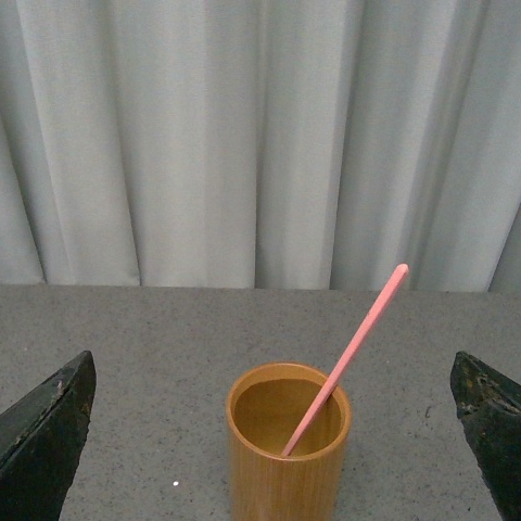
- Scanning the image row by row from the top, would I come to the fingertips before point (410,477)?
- yes
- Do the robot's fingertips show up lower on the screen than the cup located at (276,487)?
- no
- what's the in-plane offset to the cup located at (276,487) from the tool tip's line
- right: 2 cm; down: 19 cm
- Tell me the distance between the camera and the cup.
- about 27 cm
